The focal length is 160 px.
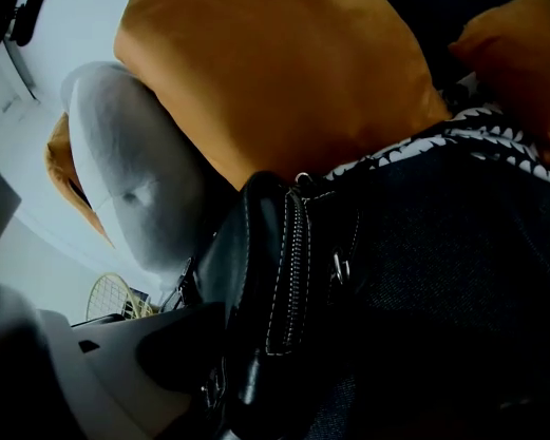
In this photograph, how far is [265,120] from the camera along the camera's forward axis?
6.64 inches

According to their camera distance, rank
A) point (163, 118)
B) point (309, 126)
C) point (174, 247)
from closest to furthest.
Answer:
point (309, 126) < point (163, 118) < point (174, 247)

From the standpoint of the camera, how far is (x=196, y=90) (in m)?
0.165

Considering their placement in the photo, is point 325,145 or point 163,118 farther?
point 163,118

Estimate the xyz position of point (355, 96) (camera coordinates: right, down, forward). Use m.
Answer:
(0.078, -0.123, 0.126)

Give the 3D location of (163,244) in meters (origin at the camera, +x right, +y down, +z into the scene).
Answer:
(-0.211, 0.044, 0.267)

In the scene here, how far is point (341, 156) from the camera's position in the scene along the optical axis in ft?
0.570

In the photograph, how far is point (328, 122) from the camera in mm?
151

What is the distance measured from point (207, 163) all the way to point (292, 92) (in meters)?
0.238

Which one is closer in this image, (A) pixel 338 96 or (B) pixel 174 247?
(A) pixel 338 96

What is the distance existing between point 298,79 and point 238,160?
13.0cm

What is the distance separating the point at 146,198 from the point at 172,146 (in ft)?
0.331

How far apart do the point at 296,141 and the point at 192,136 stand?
166mm

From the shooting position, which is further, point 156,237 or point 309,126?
point 156,237

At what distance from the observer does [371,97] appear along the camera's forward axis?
123 millimetres

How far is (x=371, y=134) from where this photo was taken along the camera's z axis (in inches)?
5.84

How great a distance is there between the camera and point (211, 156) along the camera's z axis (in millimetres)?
234

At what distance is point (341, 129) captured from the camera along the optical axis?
153 mm

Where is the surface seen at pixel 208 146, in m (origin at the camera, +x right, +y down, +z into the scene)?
(-0.100, -0.111, 0.220)

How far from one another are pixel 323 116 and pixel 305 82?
3.9 cm

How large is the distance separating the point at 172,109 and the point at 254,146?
0.498ft

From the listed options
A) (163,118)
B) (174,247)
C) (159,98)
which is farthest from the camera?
(174,247)

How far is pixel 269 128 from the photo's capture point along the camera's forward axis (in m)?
0.173
